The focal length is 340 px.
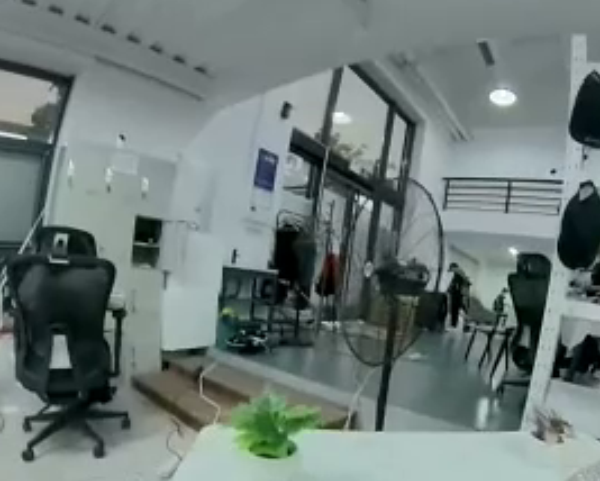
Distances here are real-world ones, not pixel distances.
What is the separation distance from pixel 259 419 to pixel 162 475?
155.6cm

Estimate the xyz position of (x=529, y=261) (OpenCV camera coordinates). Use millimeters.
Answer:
(1472, 59, 1906)

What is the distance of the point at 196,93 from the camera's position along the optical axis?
11.201 ft

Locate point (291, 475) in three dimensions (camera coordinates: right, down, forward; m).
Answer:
(-0.023, 0.241, 0.306)

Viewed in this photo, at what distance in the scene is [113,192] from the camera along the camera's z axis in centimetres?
261.4

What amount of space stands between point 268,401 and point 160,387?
2394 mm

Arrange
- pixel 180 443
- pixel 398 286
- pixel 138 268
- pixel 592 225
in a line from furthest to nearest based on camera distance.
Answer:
pixel 138 268 > pixel 180 443 > pixel 398 286 > pixel 592 225

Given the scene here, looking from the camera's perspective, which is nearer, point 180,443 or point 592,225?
point 592,225

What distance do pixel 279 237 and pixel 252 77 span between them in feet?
5.675

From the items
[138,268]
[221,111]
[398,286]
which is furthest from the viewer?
[221,111]

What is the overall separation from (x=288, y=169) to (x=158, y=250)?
2.133m

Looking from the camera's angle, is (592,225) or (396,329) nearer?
(592,225)

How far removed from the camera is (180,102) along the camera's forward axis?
3.347 m

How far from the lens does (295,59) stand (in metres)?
2.790

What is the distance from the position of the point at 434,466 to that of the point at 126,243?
277.7 centimetres

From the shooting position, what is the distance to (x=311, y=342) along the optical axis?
3.575 metres

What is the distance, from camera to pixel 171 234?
2.939m

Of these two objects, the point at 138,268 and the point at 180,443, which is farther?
the point at 138,268

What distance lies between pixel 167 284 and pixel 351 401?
5.920 feet

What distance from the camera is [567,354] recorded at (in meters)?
1.499

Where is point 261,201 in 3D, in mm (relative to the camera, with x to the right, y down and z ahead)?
(-422, -436, 4017)

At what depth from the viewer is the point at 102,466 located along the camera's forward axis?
4.683 feet

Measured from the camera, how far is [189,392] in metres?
2.298
